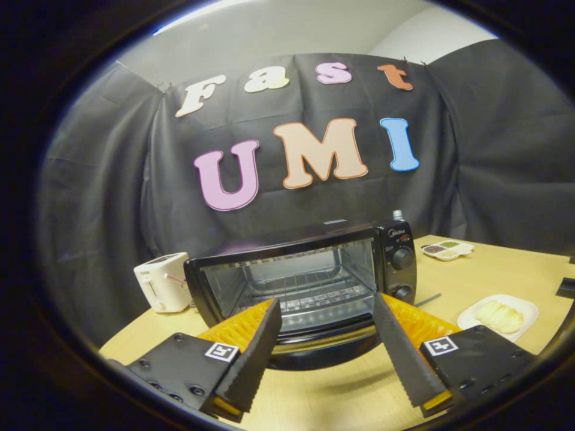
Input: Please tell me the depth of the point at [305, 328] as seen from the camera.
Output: approximately 260mm
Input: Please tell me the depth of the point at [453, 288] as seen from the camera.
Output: approximately 272mm
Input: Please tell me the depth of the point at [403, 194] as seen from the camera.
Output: approximately 769mm
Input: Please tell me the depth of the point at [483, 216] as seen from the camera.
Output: approximately 626mm
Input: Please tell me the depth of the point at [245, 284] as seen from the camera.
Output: approximately 392mm
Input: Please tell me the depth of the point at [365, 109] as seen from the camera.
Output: approximately 745mm
